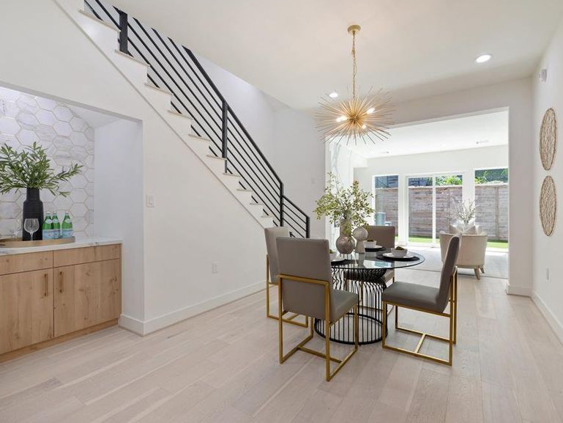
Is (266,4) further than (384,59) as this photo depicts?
No

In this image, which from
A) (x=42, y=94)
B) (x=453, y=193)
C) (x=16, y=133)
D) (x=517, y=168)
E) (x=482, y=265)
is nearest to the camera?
(x=42, y=94)

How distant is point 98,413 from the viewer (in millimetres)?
1715

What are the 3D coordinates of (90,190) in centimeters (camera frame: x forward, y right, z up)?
(329, -216, 23)

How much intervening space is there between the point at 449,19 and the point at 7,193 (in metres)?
4.39

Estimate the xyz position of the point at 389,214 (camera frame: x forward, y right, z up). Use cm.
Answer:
(917, 362, -10)

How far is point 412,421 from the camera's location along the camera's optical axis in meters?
1.54

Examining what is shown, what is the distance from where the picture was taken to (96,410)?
5.72ft

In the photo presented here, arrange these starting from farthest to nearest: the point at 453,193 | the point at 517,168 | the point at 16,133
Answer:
the point at 453,193 > the point at 517,168 > the point at 16,133

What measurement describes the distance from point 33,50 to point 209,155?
5.37 feet

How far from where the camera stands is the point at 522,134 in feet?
11.6

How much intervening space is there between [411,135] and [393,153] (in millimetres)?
2273

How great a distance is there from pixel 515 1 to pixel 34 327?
190 inches

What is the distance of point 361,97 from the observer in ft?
14.2

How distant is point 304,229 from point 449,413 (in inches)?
153

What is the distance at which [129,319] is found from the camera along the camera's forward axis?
9.44 ft

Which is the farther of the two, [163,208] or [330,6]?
[163,208]

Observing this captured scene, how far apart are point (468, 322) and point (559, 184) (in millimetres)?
1587

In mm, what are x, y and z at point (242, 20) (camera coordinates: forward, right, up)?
(2633, -355, 1788)

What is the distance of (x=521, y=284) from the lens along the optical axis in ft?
11.8

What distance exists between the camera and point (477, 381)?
1.86 meters

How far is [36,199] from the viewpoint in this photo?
259 centimetres

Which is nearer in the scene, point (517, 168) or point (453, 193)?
point (517, 168)
